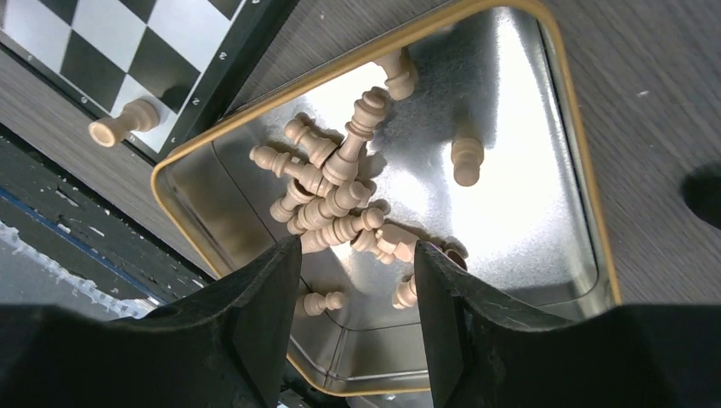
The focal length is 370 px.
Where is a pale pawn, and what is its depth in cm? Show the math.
Position in the image: (319, 144)
Edges: (286, 124), (327, 157)
Span in pixels = sqrt((327 - 286)^2 + (157 - 124)^2) = 53 px
Physical span ≈ 2.7 cm
Depth = focal length * physical span / span in pixels = 370 * 2.7 / 53 = 18.8 cm
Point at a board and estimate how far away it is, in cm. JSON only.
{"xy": [166, 51], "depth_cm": 17.9}
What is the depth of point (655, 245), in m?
0.196
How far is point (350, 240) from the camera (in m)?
0.220
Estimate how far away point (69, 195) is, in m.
0.283
